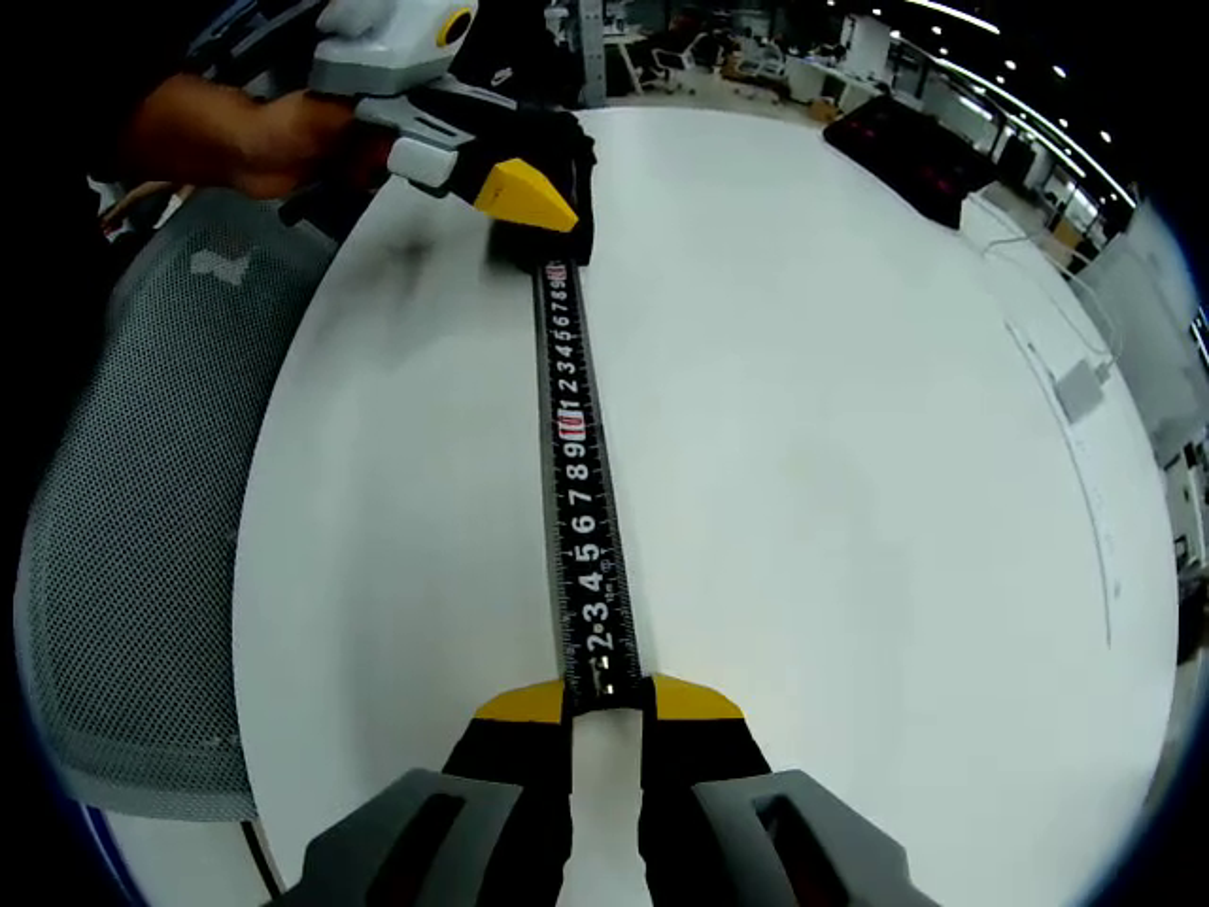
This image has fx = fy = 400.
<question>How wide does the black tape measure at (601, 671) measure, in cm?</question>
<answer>2.1 cm</answer>
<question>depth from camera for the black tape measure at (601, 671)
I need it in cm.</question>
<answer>10.6 cm</answer>
